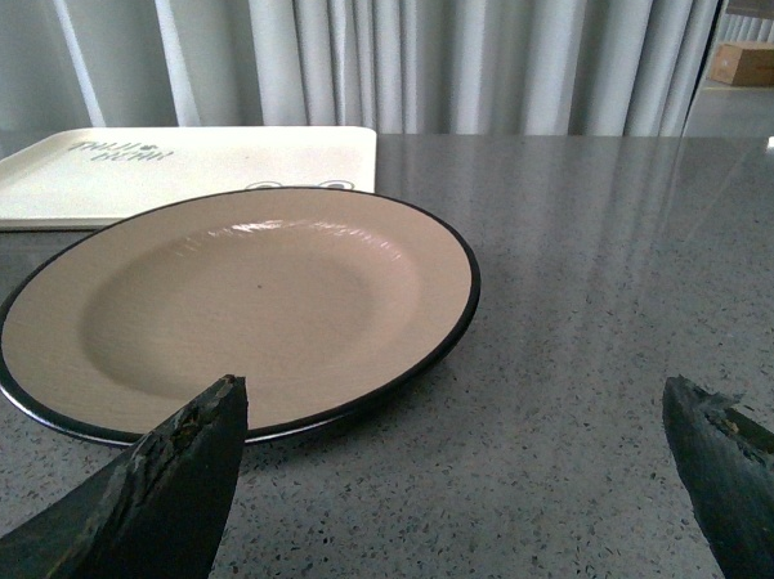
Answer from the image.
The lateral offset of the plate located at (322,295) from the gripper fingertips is 6 centimeters left.
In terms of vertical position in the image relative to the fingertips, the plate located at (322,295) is further up.
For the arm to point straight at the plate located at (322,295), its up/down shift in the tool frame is 9 centimeters down.
